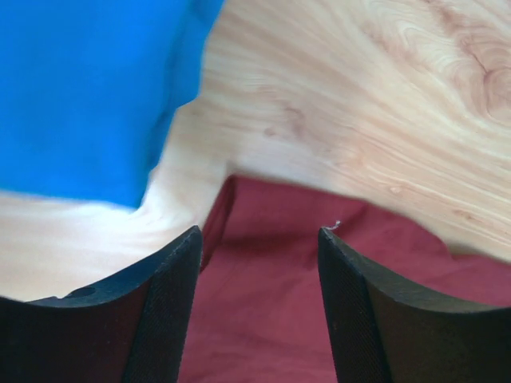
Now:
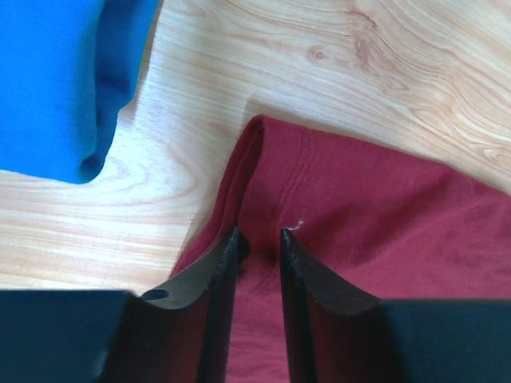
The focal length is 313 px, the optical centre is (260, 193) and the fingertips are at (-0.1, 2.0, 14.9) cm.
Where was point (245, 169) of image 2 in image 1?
[227, 206]
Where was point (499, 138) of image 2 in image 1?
[398, 180]
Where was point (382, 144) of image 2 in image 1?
[317, 187]
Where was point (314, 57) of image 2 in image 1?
[268, 135]
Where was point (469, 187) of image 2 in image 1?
[381, 216]
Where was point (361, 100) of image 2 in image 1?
[300, 160]
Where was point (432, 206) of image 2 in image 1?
[356, 229]
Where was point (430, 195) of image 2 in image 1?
[355, 222]
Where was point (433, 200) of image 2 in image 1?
[356, 225]
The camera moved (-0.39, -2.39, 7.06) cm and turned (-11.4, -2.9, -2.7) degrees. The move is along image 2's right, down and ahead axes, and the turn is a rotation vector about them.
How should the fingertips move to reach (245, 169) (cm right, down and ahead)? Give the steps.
Same point in image 1: (227, 206)
Lens distortion: small
Without the rotation = (227, 206) rotated by (11.4, 2.9, 2.7) degrees = (244, 142)
Disparity in y = 142 − 169 = -27 px
Pixels from centre = 142 − 193 = -51 px
Depth = (focal length × move down − pixels from centre × move ahead) ÷ disparity = (313 × (-2.39) − (-51) × 7.06) ÷ (-27) = (-748.07 − (-360.06)) ÷ (-27) = -388.01 ÷ (-27) = 14.4 cm
Right of the camera = (x − centre x) × depth ÷ focal length = (245 − 260) × 14.4 ÷ 313 = -0.7 cm
Down from the camera = (y − centre y) × depth ÷ focal length = (169 − 193) × 14.4 ÷ 313 = -1.1 cm
Offset = (right, down, depth) − fingertips = (-0.7, -1.1, 14.4) − (-0.1, 2.0, 14.9) = (-0.6, -3.1, -0.5) cm
Between the fingers? no
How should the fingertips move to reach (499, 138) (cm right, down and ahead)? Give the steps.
Same point in image 1: (398, 180)
Lens distortion: small
Without the rotation = (398, 180) rotated by (11.4, 2.9, 2.7) degrees = (423, 122)
Disparity in x = 423 − 499 = -76 px
Pixels from centre = 423 − 260 = 163 px
Depth = (focal length × move right − pixels from centre × move ahead) ÷ disparity = (313 × (-0.39) − 163 × 7.06) ÷ (-76) = (-122.07 − 1150.78) ÷ (-76) = -1272.85 ÷ (-76) = 16.7 cm
Right of the camera ≈ 12.9 cm
Down from the camera ≈ -3.0 cm
Offset = (right, down, depth) − fingertips = (12.9, -3.0, 16.7) − (-0.1, 2.0, 14.9) = (13.0, -5.0, 1.8) cm
Between the fingers? no
